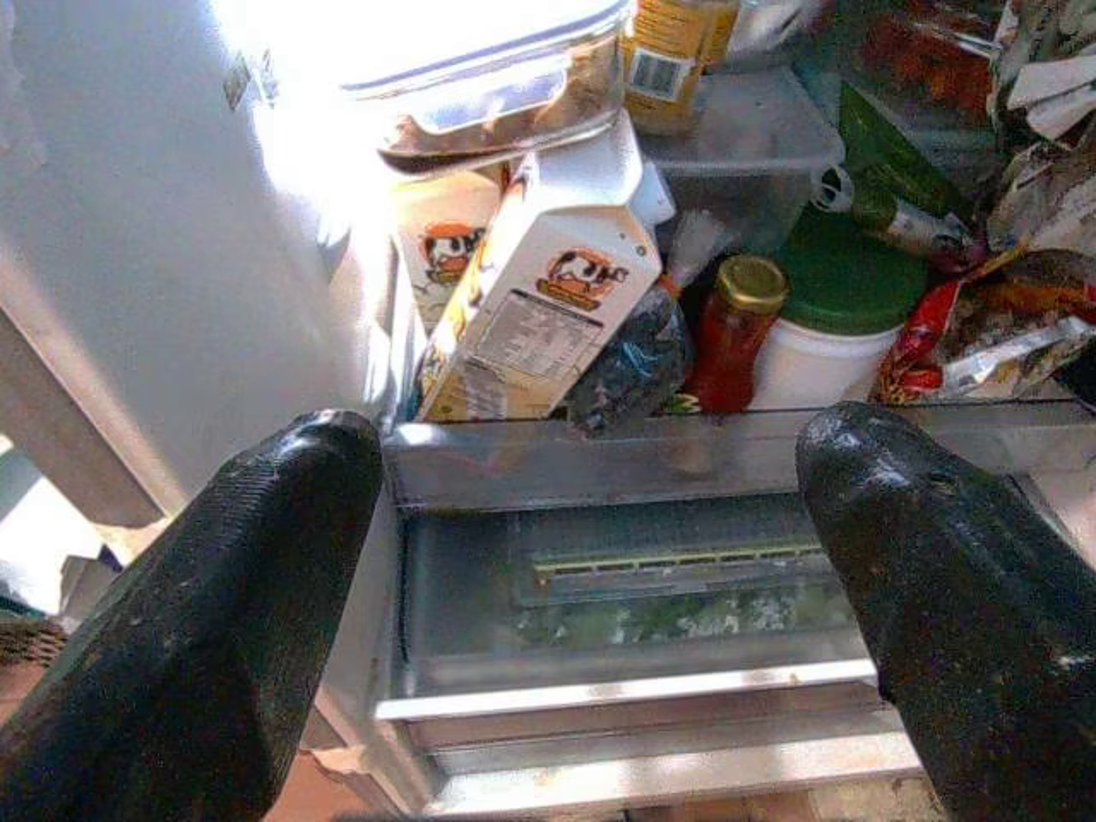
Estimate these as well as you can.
- Left or right: which way does the crisper drawer at (476, 466) travel to reach the green lid in this shot?
- right
- Does the width of the red sauce bottle fall short of 6 centimetres?
- yes
- With the red sauce bottle as the goal, is the required motion of the crisper drawer at (476, 466) to the left or to the right in the image?
- right
- Pretend the robot grabs the white carton at (565, 264) and brings it to the red sauce bottle. Does the gripper carry it left or right in the frame?
- right
- Which vertical direction in the image is the white carton at (565, 264) from the crisper drawer at (476, 466)? Answer up or down.
- up
- If someone slid the crisper drawer at (476, 466) over to the red sauce bottle, would it travel up or down in the frame?
- up
- As seen in the frame, should the green lid be carried up or down to reach the crisper drawer at (476, 466)?
- down
